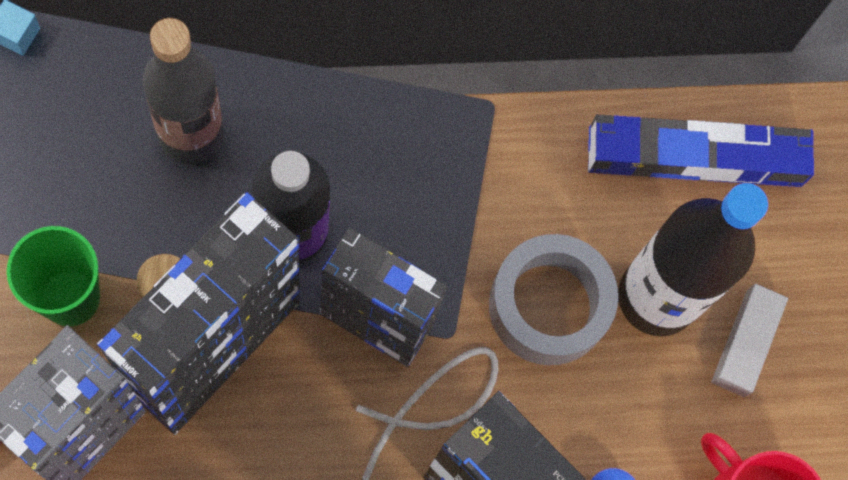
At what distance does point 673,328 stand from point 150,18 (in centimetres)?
96.0

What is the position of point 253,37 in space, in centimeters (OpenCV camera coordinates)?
(-23.3, -27.7, 215.0)

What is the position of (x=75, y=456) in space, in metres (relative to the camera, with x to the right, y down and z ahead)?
(-0.282, 0.175, 1.272)

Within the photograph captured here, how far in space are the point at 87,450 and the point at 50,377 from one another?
0.11 meters

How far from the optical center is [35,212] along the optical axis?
55.69 inches

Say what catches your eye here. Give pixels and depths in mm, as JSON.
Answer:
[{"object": "bottle", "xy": [296, 198], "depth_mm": 1275}]

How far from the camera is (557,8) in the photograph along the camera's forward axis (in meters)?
2.12

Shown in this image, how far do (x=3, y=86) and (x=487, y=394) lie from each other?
52.4 cm

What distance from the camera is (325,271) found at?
49.09 inches

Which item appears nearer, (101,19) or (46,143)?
(46,143)

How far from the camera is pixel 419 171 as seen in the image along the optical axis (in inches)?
57.11

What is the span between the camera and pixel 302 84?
1465 millimetres

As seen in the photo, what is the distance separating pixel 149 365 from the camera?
115.9cm

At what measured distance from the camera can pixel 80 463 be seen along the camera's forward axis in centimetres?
130.7

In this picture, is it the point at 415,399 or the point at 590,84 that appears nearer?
the point at 415,399

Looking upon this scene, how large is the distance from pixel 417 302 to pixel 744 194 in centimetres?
27.0

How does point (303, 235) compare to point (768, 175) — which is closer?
point (303, 235)

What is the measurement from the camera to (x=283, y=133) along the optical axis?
1.45 m
